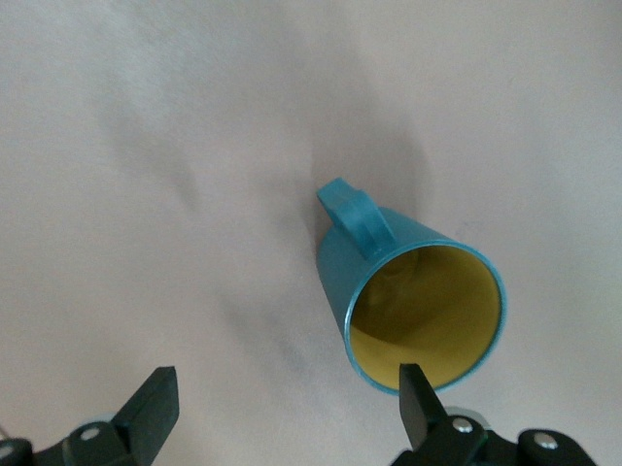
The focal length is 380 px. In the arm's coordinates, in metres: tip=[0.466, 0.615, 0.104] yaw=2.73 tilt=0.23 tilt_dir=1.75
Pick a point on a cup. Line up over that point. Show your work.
Cup: at (415, 296)
Spot straight below the gripper: (276, 278)
Gap right in the picture ~ 0.088 m
Gap up in the picture ~ -0.007 m
Picture right, in the arm's axes = (cos(yaw), sin(yaw)) = (cos(2.73), sin(2.73)) = (-0.916, 0.400)
Picture up, in the arm's axes = (-sin(yaw), cos(yaw)) = (-0.400, -0.916)
Move = gap right * picture right + gap up * picture up = 0.088 * (-0.916, 0.400) + (-0.007) * (-0.400, -0.916) = (-0.078, 0.042) m
New position = tip + move = (0.466, 0.615) + (-0.078, 0.042) = (0.388, 0.657) m
Length of the move = sqrt((-0.078)**2 + 0.042**2) = 0.089 m
Lined up before moving (within 0.02 m)? 0.089 >= 0.02, so no
